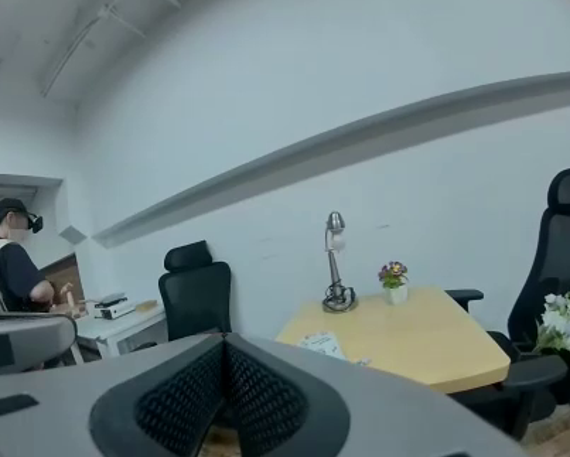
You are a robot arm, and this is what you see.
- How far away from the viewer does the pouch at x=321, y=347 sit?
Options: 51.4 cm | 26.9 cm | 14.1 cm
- 51.4 cm
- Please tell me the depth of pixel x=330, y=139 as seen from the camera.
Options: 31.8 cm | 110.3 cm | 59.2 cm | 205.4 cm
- 110.3 cm
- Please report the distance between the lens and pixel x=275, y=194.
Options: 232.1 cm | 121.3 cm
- 121.3 cm
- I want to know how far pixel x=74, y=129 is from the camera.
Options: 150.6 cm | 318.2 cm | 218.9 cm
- 150.6 cm
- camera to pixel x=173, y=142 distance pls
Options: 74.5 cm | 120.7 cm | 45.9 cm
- 120.7 cm
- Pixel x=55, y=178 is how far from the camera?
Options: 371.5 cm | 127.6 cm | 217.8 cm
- 127.6 cm
